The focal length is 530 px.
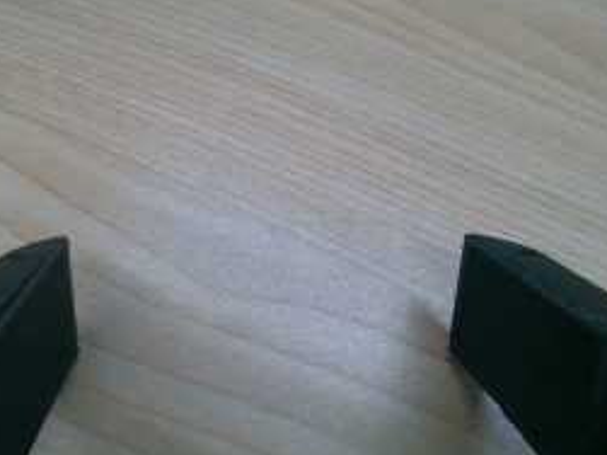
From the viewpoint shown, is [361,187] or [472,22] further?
[472,22]

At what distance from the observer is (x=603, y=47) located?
0.526 feet

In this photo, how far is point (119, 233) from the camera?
4.36 inches

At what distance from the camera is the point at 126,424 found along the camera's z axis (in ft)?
0.302

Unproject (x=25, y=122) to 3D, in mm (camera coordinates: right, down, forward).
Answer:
(-69, -26, 122)

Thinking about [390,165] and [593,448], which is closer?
[593,448]

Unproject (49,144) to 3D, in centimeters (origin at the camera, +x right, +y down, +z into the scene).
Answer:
(-6.1, -2.0, 12.0)

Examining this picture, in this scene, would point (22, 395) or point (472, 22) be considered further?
point (472, 22)

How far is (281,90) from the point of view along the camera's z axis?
13.8 centimetres

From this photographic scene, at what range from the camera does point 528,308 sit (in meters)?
0.077

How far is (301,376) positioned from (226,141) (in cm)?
5.8

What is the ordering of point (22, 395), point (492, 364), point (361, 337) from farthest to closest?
point (361, 337) → point (492, 364) → point (22, 395)

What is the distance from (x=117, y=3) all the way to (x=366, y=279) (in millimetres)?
107

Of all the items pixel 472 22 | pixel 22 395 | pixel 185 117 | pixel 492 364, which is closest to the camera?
pixel 22 395

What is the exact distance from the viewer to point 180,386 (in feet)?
0.318

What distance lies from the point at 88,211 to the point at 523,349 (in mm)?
88

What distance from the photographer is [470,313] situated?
0.292 ft

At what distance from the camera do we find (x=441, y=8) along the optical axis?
0.530ft

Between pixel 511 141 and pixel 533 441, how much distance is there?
0.082m

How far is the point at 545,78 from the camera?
0.152m

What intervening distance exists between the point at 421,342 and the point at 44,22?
129mm

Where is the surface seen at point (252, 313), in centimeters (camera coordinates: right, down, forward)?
(-1.1, 1.7, 10.6)

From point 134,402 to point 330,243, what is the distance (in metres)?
0.052
